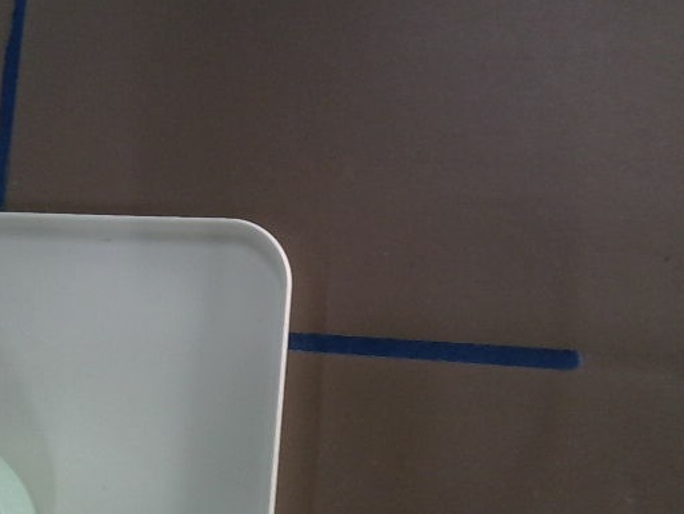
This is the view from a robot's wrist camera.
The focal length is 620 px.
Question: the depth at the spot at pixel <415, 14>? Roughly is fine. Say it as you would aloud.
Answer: thirty-four centimetres

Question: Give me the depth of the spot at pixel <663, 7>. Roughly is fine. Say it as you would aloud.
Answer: thirty-two centimetres

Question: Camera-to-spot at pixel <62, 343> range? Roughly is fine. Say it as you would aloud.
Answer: thirty-four centimetres

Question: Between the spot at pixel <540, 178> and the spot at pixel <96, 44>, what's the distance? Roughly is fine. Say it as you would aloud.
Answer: twenty-six centimetres

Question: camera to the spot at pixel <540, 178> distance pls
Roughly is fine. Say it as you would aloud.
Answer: thirty-two centimetres

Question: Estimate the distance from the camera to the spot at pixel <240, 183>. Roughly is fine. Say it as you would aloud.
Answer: thirty-four centimetres

